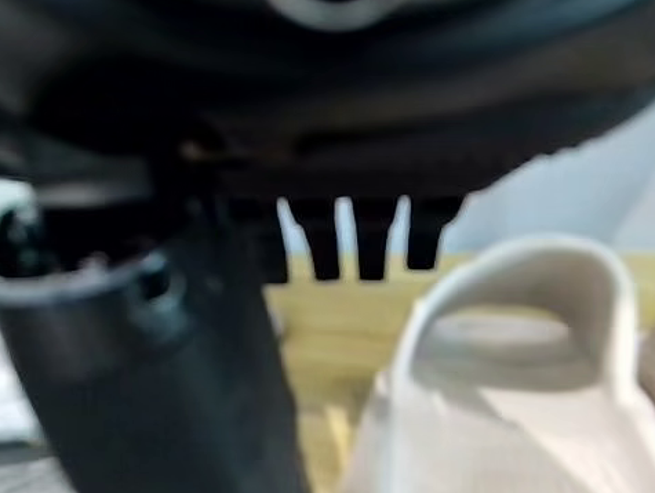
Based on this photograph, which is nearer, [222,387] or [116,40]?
[116,40]

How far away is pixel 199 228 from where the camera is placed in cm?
6.7

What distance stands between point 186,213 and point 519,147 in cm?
4.9

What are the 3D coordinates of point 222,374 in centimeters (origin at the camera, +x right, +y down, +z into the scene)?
(-1.7, 2.2, 7.0)

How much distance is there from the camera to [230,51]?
0.156 feet

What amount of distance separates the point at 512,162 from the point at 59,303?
6.4cm

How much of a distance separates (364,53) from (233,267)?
0.141 ft

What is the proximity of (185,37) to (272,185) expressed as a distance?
2.5cm

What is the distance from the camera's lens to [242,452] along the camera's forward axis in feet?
0.245

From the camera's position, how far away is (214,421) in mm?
70

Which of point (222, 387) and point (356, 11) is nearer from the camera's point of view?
point (356, 11)

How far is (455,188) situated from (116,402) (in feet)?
0.203

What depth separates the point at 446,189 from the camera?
69 mm

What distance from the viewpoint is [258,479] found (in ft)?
0.257

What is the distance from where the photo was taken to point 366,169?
0.061 meters

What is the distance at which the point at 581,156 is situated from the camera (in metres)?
0.318

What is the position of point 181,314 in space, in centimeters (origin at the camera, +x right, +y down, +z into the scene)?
(-2.2, 1.0, 6.4)

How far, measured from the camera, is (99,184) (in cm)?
6.3

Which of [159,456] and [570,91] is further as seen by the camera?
[159,456]

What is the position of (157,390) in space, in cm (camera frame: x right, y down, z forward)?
(-2.5, 2.2, 6.4)
